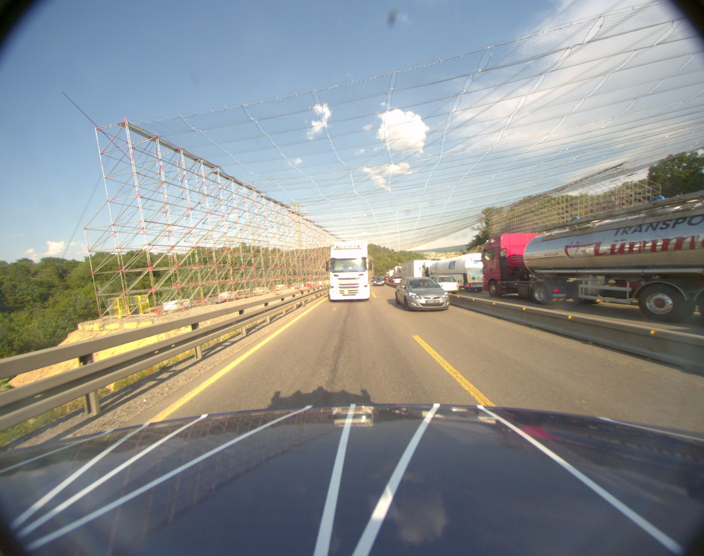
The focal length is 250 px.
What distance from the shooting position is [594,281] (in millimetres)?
9425

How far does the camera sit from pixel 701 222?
6.24 m

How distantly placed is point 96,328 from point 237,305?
35.5 ft

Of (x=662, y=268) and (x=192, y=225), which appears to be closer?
(x=662, y=268)

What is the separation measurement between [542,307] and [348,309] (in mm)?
9017

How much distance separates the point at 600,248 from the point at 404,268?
39894 millimetres

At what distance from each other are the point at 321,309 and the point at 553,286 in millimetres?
10797

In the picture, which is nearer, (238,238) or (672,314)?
(672,314)

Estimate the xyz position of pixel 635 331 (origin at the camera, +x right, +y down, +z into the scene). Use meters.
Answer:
(7.35, 1.31, 6.43)

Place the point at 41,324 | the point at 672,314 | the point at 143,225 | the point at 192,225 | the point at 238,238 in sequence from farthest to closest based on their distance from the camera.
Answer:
the point at 41,324
the point at 238,238
the point at 192,225
the point at 143,225
the point at 672,314

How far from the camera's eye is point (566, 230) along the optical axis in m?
10.7

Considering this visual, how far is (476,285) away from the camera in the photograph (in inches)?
768

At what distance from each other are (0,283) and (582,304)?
4380 inches

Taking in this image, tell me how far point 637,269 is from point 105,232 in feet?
110

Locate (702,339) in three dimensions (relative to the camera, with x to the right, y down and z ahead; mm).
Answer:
(7792, 1313, 5512)

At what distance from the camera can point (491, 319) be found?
28.1 ft

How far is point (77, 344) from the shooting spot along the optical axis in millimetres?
19965

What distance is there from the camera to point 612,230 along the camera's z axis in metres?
8.91

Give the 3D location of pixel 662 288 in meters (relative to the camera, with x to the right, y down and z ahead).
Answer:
(9.00, 0.21, 7.19)

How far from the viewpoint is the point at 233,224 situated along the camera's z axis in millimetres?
36068

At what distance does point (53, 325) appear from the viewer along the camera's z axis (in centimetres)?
4102

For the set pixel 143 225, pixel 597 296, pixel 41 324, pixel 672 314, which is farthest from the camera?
pixel 41 324

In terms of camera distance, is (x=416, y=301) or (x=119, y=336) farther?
(x=119, y=336)
